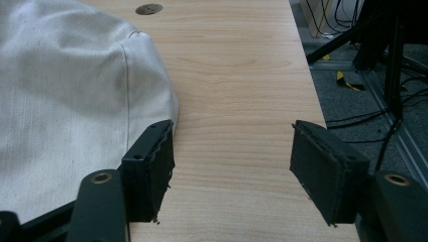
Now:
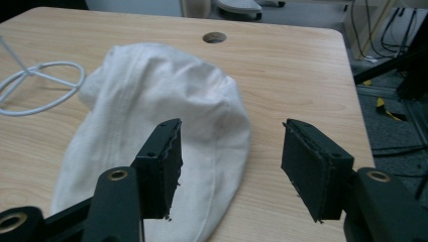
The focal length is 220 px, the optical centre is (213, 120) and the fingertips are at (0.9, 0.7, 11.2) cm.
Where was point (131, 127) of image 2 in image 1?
out of view
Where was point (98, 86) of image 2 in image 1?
out of view
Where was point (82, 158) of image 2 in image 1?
out of view
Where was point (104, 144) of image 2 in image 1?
out of view
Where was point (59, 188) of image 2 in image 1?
out of view
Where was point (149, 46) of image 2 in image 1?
out of view
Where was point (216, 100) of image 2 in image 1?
[109, 50]
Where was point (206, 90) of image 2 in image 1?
[105, 45]
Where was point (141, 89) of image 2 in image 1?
out of view
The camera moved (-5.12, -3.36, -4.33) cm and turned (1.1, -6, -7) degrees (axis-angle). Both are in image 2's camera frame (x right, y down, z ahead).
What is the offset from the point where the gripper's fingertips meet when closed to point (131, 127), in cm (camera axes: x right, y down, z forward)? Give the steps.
In image 1: out of view, so can't triangulate
Estimated depth: about 18.8 cm
Right of the camera = (x - centre x) * depth / focal length = (131 - 213) * 18.8 / 220 = -7.0 cm
Down from the camera = (y - centre y) * depth / focal length = (127 - 120) * 18.8 / 220 = 0.6 cm
Offset = (right, down, depth) - fingertips = (-7.0, 0.6, 18.8) - (0.9, 0.7, 11.2) = (-7.9, -0.1, 7.6) cm
Would the fingertips close on that exact spot? no
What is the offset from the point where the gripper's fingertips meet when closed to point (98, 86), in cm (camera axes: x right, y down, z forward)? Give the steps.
In image 1: out of view, so can't triangulate
Estimated depth: about 20.4 cm
Right of the camera = (x - centre x) * depth / focal length = (98 - 213) * 20.4 / 220 = -10.7 cm
Down from the camera = (y - centre y) * depth / focal length = (86 - 120) * 20.4 / 220 = -3.2 cm
Offset = (right, down, depth) - fingertips = (-10.7, -3.2, 20.4) - (0.9, 0.7, 11.2) = (-11.6, -3.9, 9.2) cm
Would the fingertips close on that exact spot? no
